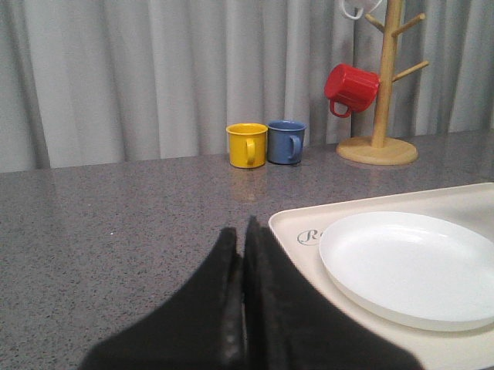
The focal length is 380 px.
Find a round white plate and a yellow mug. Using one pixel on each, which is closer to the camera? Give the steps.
Round white plate: at (419, 270), depth ≈ 39.2 cm
Yellow mug: at (248, 140), depth ≈ 66.6 cm
Compare the depths: 39.2 < 66.6
Closer to the camera: round white plate
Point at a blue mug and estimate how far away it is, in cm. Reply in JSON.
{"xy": [285, 134], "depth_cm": 68.5}
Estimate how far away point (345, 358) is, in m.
0.06
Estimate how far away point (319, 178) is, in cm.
64.5
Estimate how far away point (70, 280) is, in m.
0.40
